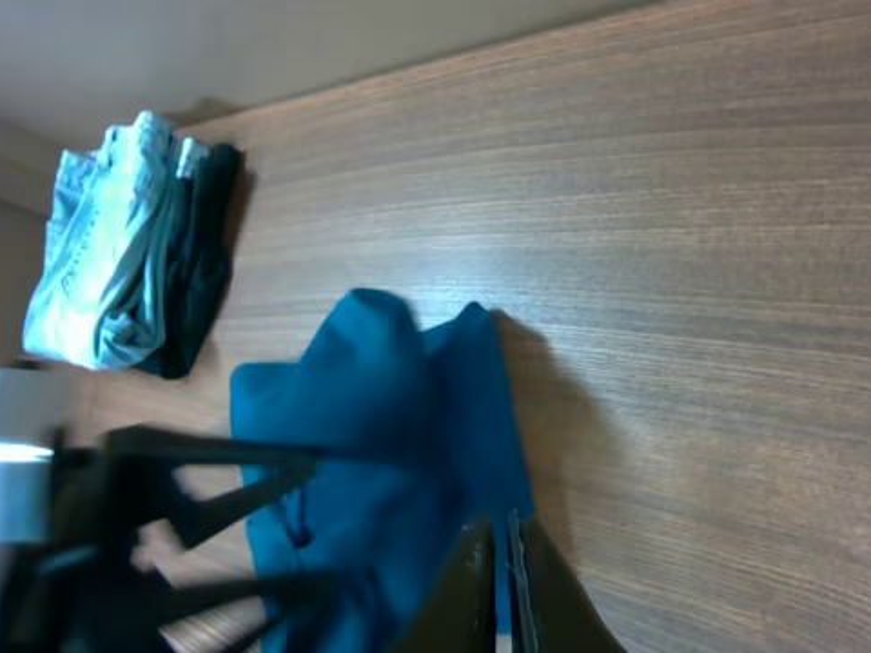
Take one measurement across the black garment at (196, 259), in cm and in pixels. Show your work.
Actual size ≈ 25.5 cm
Edges: (168, 378), (225, 144)
Apparent size = √((225 - 168)² + (378 - 144)²) = 241 px
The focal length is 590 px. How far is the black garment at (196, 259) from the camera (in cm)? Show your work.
Depth = focal length · actual size / apparent size = 590 · 25.5 / 241 = 62.4 cm
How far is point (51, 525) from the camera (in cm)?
21.3
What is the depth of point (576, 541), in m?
0.35
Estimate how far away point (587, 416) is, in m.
0.36
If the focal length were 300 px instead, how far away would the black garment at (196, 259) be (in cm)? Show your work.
Depth = focal length · actual size / apparent size = 300 · 25.5 / 241 = 31.7 cm
